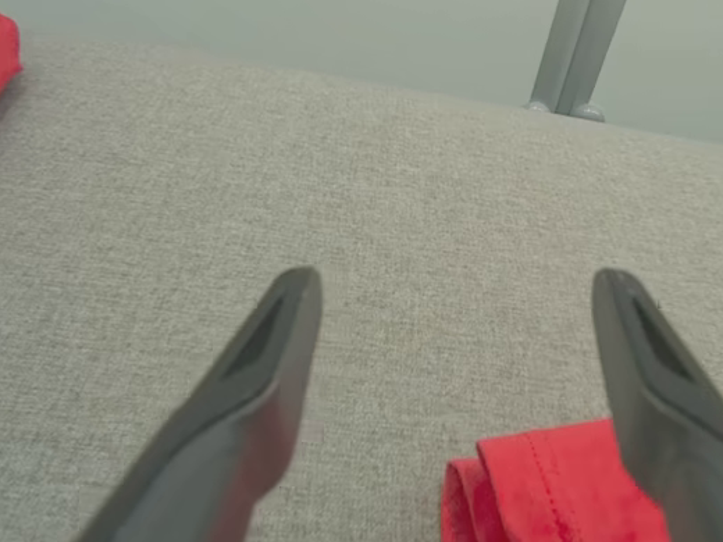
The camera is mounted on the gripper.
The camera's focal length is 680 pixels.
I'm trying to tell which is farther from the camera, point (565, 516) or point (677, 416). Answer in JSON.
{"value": "point (565, 516)"}

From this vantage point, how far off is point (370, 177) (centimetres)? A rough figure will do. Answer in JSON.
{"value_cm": 31}

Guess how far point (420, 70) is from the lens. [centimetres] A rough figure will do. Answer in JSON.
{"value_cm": 71}

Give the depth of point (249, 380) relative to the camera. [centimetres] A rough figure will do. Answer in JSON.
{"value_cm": 8}

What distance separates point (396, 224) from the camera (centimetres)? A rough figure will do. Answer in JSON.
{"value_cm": 28}

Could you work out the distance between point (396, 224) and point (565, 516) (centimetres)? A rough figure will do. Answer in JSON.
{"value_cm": 15}

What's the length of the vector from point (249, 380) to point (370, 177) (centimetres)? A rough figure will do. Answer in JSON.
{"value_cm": 23}

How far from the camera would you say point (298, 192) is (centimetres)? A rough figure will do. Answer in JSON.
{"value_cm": 29}

